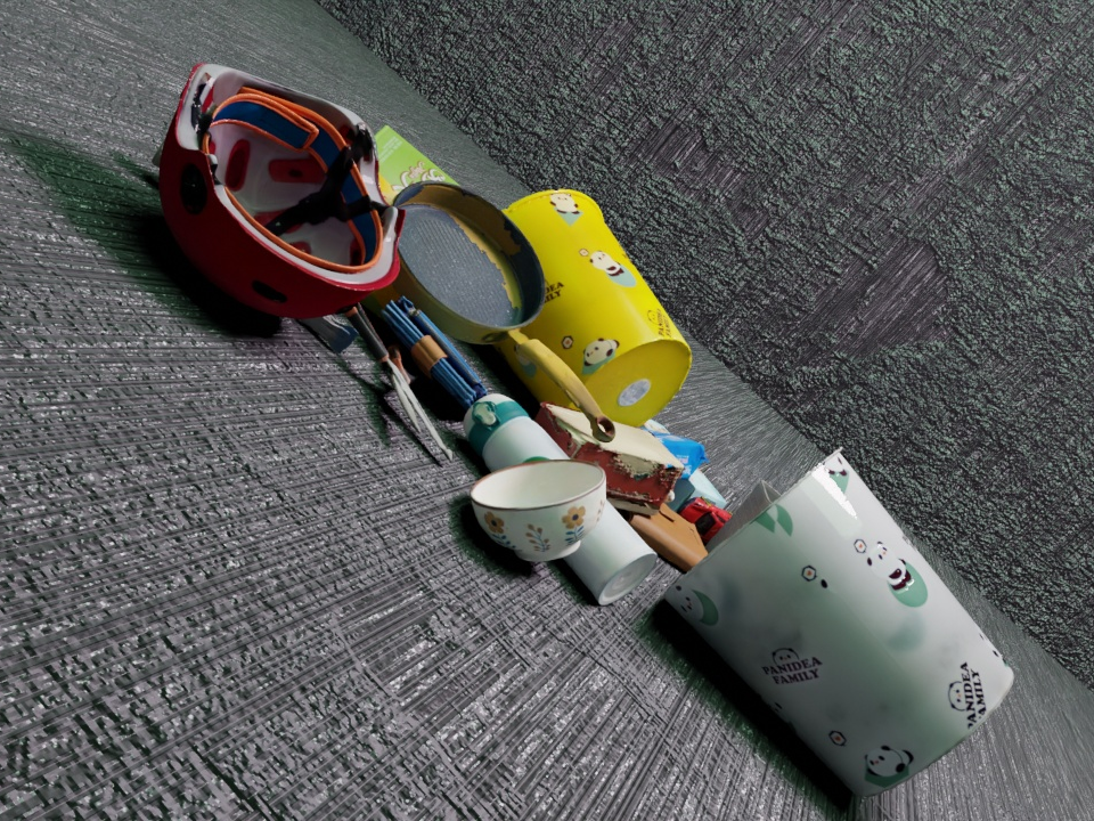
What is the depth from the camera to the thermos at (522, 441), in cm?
96.1
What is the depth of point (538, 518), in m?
0.840
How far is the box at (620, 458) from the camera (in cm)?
110.9
